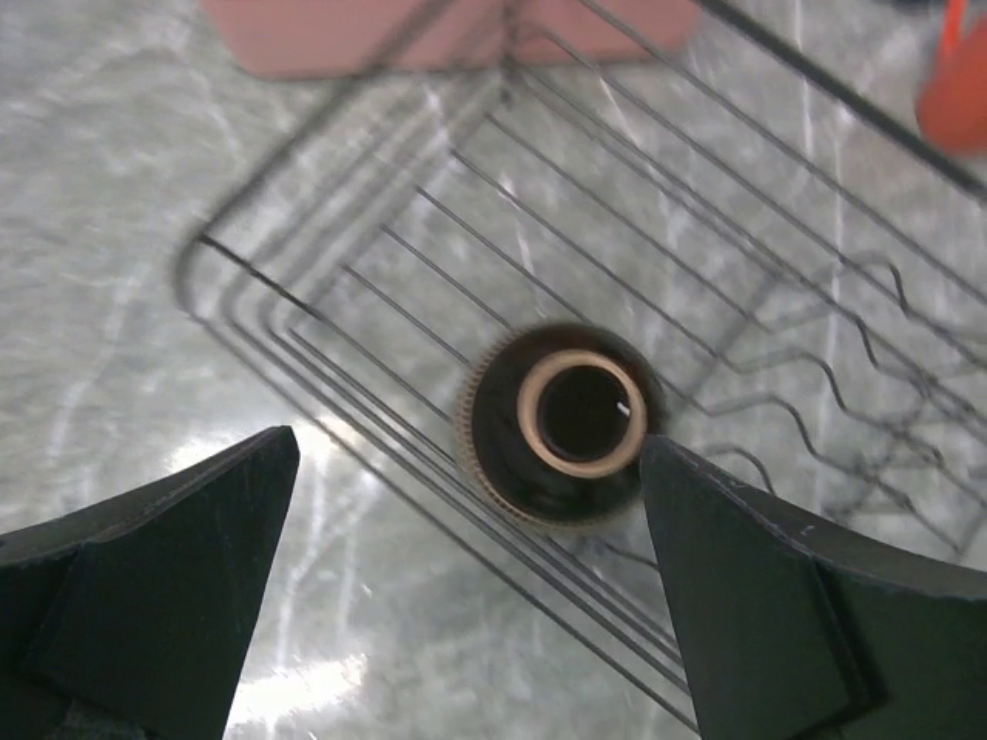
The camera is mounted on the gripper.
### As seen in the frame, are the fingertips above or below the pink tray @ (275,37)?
below

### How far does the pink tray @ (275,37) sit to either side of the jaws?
left 11.6cm

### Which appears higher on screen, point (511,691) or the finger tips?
the finger tips

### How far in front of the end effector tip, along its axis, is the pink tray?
approximately 26.6cm

